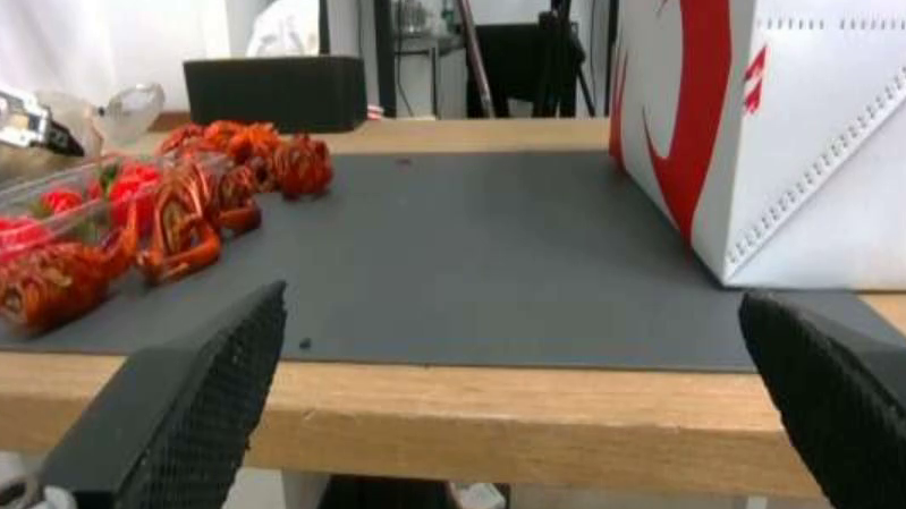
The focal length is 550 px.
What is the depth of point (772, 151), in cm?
25.8
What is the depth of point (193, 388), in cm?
8.5
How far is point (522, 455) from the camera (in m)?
0.200
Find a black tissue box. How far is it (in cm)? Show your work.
Position in the image: (310, 94)
Edge pixels: (188, 94), (365, 94)
Size in the image = 365 - 188 = 177 px
Physical size ≈ 23.9 cm
Distance = focal length · physical size / size in the image = 550 · 23.9 / 177 = 74.3 cm
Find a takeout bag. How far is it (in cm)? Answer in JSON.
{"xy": [809, 88], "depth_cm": 25.1}
